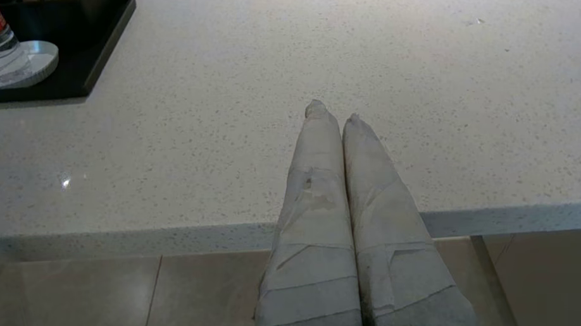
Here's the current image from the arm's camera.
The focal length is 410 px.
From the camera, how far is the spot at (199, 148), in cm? 40.9 cm.
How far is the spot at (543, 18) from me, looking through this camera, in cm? 53.0 cm.
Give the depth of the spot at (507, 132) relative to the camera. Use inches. 15.4 in.
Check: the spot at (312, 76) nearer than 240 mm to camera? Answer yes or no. No.
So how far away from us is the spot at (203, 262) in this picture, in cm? 126.8 cm.
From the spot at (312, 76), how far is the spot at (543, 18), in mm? 334 mm.
